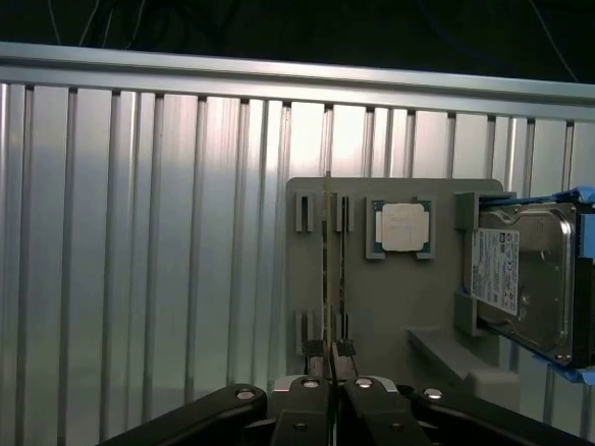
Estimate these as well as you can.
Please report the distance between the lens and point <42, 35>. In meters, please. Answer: It's roughly 1.232 meters from the lens.
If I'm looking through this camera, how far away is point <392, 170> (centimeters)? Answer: Its depth is about 38.3 centimeters.
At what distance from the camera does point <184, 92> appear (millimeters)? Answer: About 381 millimeters from the camera.
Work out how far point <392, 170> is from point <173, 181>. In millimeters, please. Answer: That's roughly 208 millimeters.
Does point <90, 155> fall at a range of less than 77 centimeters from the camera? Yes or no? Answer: Yes.
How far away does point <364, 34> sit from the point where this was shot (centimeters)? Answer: Roughly 119.6 centimeters from the viewpoint.
